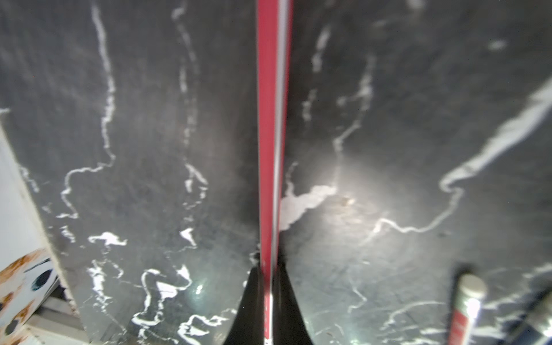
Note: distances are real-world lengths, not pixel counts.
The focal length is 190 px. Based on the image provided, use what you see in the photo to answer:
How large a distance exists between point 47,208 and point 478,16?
0.17 meters

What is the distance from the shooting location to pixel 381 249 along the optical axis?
7.6 centimetres

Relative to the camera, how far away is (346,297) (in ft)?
0.32

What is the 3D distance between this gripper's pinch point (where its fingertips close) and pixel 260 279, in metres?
0.01

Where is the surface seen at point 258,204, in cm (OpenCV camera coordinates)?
(-0.4, 1.3, 7.2)

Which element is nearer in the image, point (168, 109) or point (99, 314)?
point (168, 109)

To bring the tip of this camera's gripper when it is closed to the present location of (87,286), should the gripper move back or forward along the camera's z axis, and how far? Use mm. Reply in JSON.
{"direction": "forward", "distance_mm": 44}

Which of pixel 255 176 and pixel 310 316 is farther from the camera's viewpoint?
pixel 310 316

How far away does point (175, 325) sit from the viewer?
0.16m

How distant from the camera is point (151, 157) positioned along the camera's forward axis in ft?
0.22

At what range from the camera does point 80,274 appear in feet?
0.43

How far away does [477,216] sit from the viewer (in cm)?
6.2

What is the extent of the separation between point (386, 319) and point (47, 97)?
17.1 cm

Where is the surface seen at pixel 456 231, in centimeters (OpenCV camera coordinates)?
(6.4, 2.0, 6.6)

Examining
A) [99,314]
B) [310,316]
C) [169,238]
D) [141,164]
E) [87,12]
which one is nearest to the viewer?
[87,12]

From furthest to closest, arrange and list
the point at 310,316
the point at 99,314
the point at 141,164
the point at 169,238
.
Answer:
1. the point at 99,314
2. the point at 310,316
3. the point at 169,238
4. the point at 141,164

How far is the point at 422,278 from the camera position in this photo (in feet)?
0.27

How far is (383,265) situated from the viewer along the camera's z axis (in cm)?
8.1

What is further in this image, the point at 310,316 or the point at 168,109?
the point at 310,316

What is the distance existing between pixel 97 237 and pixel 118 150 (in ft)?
0.21

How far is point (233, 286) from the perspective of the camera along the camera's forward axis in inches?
4.25

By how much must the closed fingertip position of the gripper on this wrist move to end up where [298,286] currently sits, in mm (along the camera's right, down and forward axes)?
(15, 6, 4)

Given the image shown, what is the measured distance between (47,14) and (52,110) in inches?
1.13

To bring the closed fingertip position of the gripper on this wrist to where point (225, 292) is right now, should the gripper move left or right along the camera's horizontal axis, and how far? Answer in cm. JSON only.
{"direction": "left", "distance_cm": 2.7}

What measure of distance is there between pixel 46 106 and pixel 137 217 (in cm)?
4.8

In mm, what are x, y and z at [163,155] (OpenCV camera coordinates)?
(-37, -4, 67)

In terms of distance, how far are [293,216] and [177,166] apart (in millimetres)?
45
